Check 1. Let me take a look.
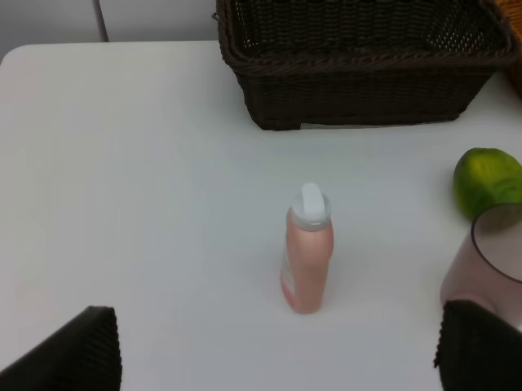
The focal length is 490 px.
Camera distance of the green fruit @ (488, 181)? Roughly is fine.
The range from the camera to the green fruit @ (488, 181) is 17 inches.
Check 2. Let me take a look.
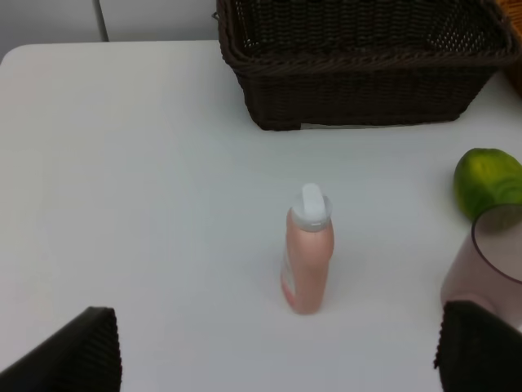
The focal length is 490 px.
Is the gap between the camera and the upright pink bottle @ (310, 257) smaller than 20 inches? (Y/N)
Y
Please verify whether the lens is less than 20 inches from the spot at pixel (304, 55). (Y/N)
N
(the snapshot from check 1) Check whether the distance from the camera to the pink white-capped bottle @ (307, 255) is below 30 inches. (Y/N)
Y
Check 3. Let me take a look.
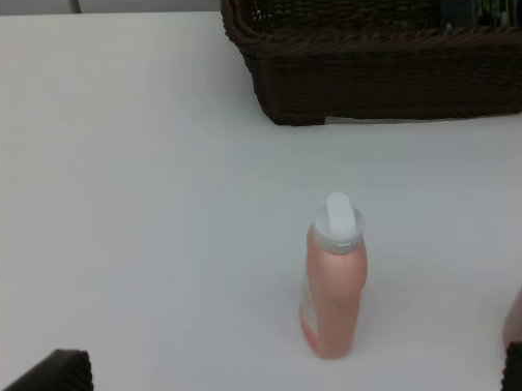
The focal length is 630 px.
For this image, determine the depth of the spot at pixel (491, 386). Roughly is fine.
The distance between the lens and the spot at pixel (491, 386) is 15 inches.
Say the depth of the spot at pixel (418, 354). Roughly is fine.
The distance from the camera to the spot at pixel (418, 354) is 16 inches.
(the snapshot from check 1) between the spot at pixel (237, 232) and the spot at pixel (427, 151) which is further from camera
Ranking the spot at pixel (237, 232) and the spot at pixel (427, 151) by depth, the farther comes out as the spot at pixel (427, 151).
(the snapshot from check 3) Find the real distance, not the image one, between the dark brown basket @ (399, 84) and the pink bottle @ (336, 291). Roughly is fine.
The distance from the dark brown basket @ (399, 84) to the pink bottle @ (336, 291) is 9 inches.
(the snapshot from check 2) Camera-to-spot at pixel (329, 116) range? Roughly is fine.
The picture puts the spot at pixel (329, 116) at a depth of 21 inches.
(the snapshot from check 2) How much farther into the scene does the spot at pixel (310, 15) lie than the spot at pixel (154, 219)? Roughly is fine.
Depth-wise, the spot at pixel (310, 15) exceeds the spot at pixel (154, 219) by 5 inches.
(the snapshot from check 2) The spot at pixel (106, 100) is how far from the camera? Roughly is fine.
Seen from the camera, the spot at pixel (106, 100) lies at a depth of 22 inches.
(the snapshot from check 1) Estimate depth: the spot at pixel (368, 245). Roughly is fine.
The camera sees the spot at pixel (368, 245) at a depth of 18 inches.
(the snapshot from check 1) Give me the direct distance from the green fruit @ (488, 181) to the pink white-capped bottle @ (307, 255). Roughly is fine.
The estimated distance from the pink white-capped bottle @ (307, 255) to the green fruit @ (488, 181) is 8 inches.
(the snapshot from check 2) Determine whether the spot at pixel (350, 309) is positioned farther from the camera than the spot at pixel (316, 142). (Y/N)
N
